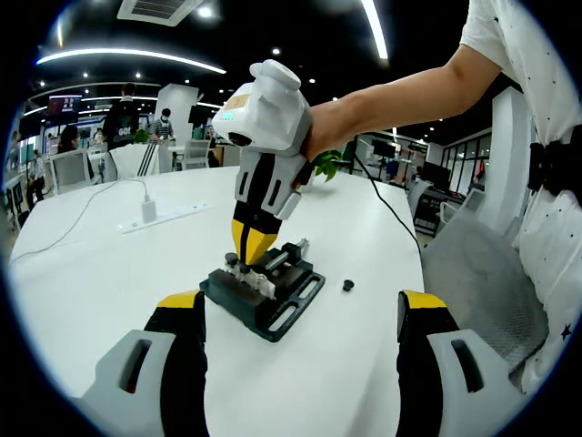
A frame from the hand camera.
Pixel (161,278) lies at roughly 23 cm from the camera.
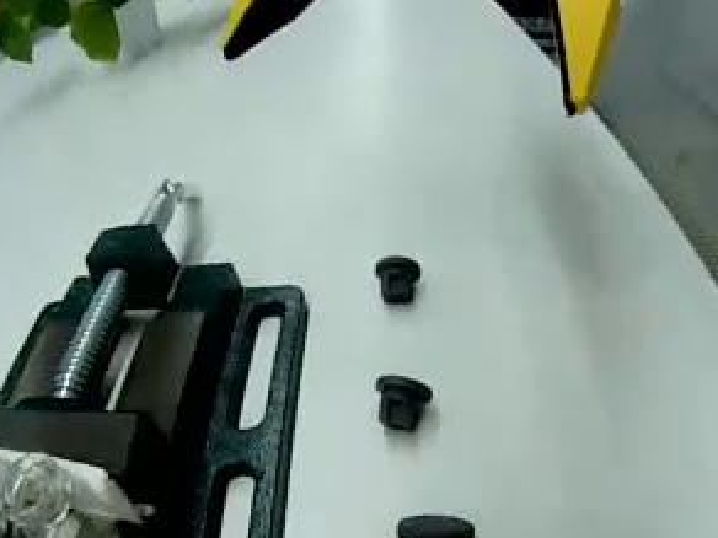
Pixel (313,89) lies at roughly 43 cm from the camera.
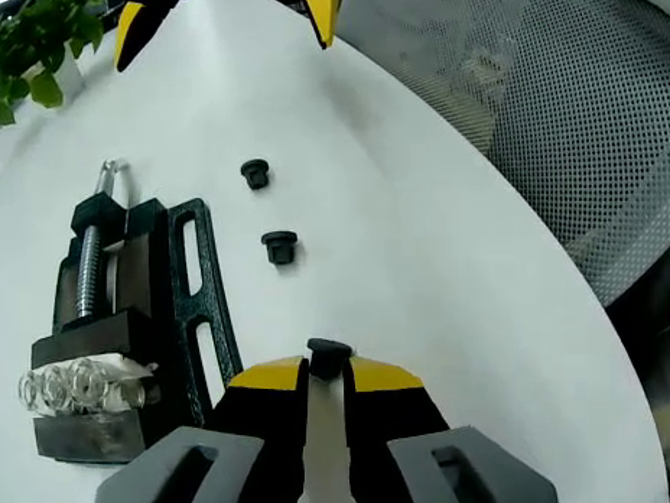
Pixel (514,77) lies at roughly 18 cm from the camera.
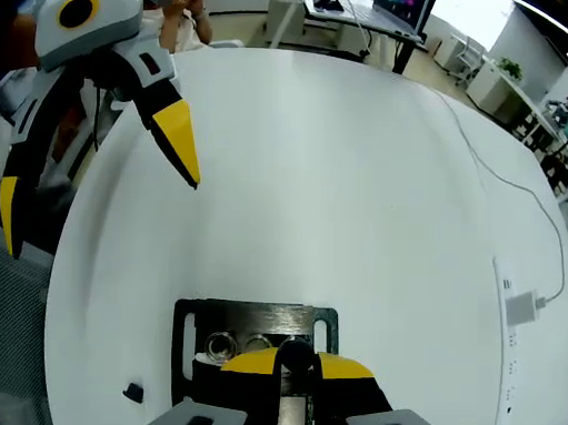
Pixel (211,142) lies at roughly 26 cm from the camera.
